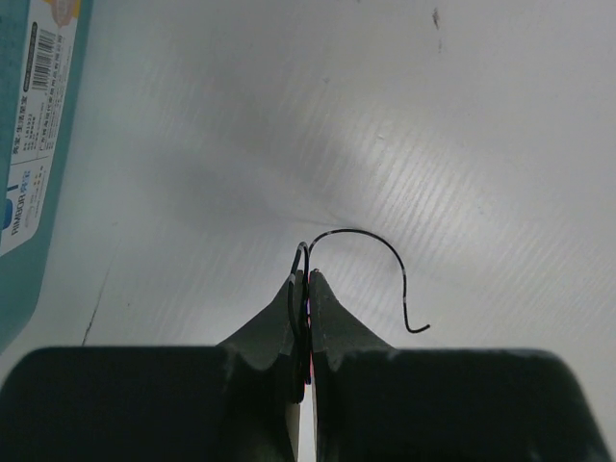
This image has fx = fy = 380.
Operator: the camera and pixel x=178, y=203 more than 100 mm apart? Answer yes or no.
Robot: yes
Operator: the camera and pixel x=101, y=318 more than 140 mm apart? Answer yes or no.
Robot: yes
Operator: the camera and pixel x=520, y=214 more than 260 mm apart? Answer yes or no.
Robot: no
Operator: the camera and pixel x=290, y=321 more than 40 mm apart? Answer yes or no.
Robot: yes
